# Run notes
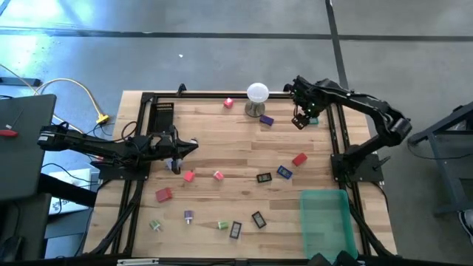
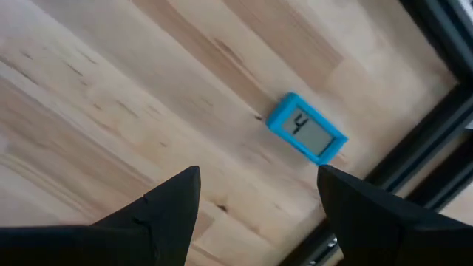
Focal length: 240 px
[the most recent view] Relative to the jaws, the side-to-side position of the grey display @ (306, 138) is 0.04 meters right.
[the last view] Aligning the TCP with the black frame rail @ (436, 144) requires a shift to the right.
